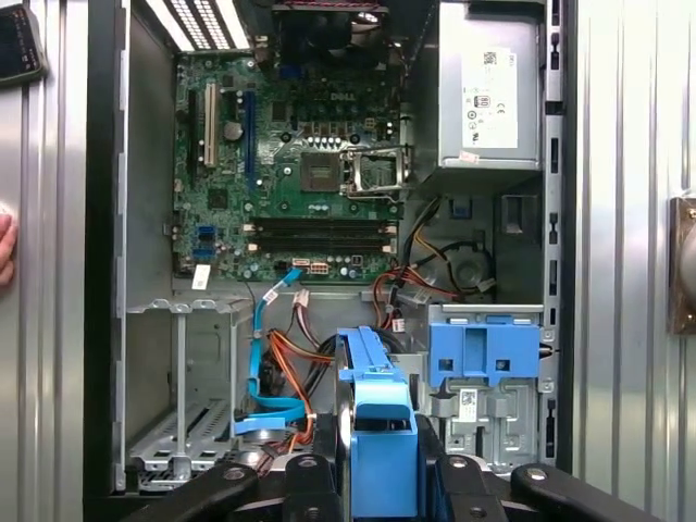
Query: How much is the distance from the surface at <208, 200> to the surface at <33, 373>? Answer in inches. Round it.
Result: 11 inches
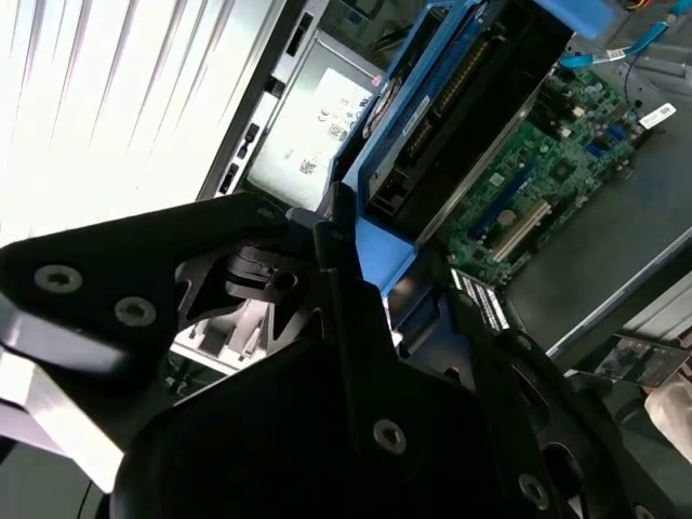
Query: How much is the distance from the surface at <303, 105> to the surface at <569, 251>? Answer in inches. Round it.
Result: 13 inches
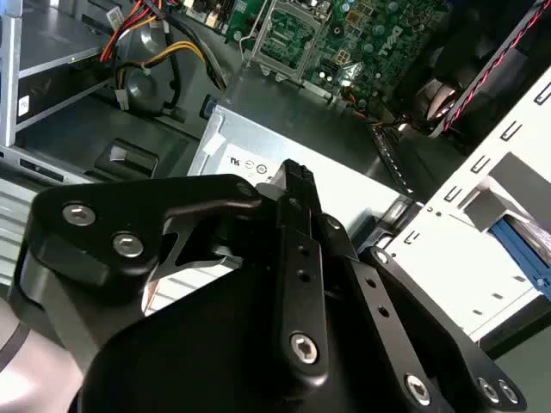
Query: How much is the distance from the surface at <416, 377> to the surface at <216, 167>? Answer in inches. Round it.
Result: 7 inches
